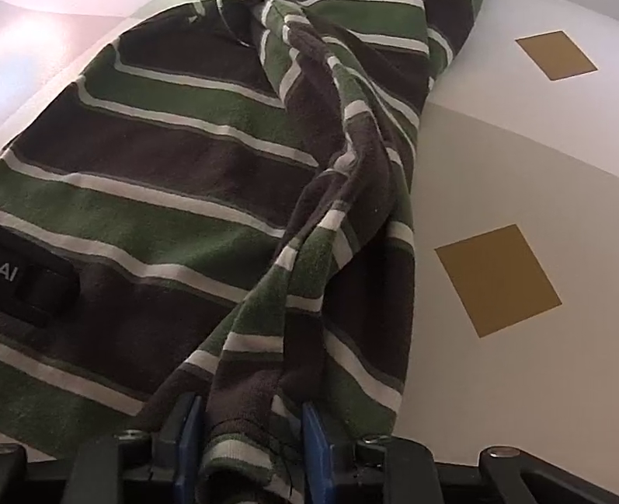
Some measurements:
From the camera, how far is the surface at <349, 192>? About 183 mm.
The surface at <342, 291> is how far from the surface at <476, 32>? Roughly 246 mm in a straight line.
Estimate, in the real 3D scene, the distance from the surface at <264, 202> to the surface at <394, 120>. ~70 mm
What's the camera's distance to the surface at <74, 161>? I'd say 245 mm.
Is it the surface at <394, 120> or the surface at <476, 32> that's farther from the camera? The more distant is the surface at <476, 32>.
Check whether the surface at <110, 306> lies at a greater depth than the surface at <264, 202>. No.
How far away from the viewer does the surface at <342, 291> sit? I'd estimate 173 mm.
